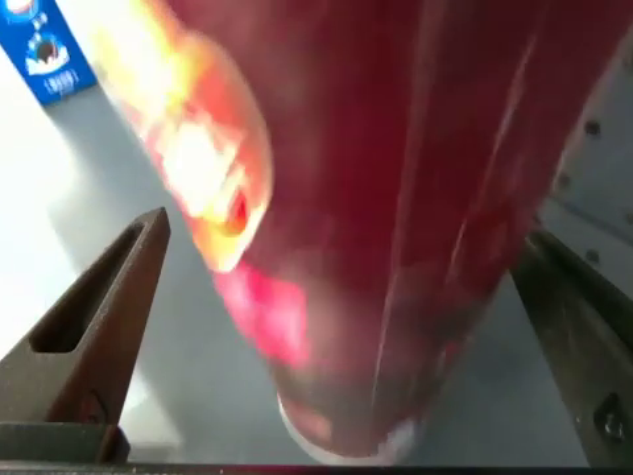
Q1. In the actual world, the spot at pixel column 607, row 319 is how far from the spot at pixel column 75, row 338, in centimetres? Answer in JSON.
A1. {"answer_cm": 10.2}

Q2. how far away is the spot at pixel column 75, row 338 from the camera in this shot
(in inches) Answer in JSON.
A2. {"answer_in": 3.2}

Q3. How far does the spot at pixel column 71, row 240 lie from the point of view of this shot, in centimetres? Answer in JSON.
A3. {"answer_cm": 26.9}

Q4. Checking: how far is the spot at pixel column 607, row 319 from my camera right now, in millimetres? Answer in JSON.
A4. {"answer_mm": 83}

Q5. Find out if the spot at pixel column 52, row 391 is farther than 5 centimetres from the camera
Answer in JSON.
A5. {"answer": true}

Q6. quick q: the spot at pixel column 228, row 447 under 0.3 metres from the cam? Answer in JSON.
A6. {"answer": true}

